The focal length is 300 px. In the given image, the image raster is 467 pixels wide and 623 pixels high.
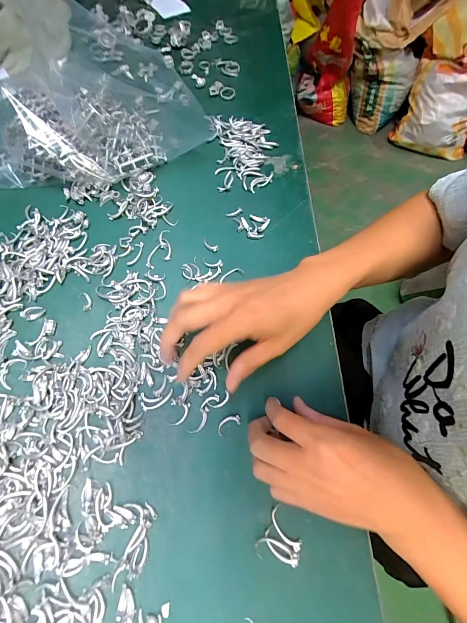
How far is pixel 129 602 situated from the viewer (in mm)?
212

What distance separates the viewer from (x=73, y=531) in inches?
9.04

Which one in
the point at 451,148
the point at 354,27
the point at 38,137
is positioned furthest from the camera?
the point at 451,148

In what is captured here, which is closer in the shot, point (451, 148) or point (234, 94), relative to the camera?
point (234, 94)

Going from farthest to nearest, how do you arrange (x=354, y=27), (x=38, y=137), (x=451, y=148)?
(x=451, y=148) > (x=354, y=27) > (x=38, y=137)

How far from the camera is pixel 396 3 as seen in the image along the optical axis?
4.174ft

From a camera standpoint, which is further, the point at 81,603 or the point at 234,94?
the point at 234,94

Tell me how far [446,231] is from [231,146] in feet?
0.903

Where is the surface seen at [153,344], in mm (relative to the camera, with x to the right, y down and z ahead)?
(-77, 31, 289)

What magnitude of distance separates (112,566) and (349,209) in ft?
4.880

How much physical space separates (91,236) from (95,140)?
0.115 meters

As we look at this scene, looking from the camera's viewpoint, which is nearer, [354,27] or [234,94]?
[234,94]

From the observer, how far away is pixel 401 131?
146.7 cm

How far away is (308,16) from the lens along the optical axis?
137.7cm

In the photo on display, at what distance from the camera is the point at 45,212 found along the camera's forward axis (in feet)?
1.149

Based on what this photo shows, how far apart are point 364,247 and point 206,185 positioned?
0.681 feet

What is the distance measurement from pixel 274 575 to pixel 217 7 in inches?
38.08

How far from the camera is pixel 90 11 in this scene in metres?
0.492

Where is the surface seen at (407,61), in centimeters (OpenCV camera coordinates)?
(80.7, -115.7, 139.3)

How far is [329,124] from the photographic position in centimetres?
160.5

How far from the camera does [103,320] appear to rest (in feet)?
0.980

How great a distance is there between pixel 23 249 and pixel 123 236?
0.105 m

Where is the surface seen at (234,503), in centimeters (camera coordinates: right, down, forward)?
(0.1, 15.5, 24.3)
